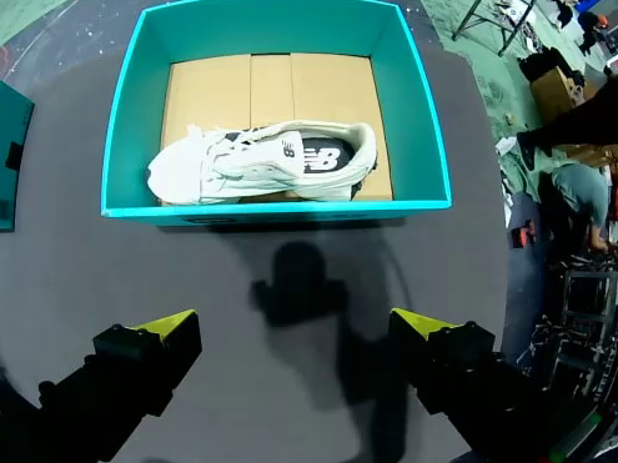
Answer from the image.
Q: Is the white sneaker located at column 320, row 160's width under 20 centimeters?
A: yes
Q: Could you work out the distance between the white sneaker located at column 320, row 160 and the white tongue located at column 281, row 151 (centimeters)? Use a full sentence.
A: In the real scene, the white sneaker located at column 320, row 160 and the white tongue located at column 281, row 151 are separated by 6.7 centimeters, point to point.
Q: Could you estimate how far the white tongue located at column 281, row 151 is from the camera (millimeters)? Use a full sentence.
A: Seen from the camera, the white tongue located at column 281, row 151 lies at a depth of 285 millimeters.
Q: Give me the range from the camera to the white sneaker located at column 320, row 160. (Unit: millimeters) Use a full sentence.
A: The estimated depth of the white sneaker located at column 320, row 160 from the camera is 332 millimeters.
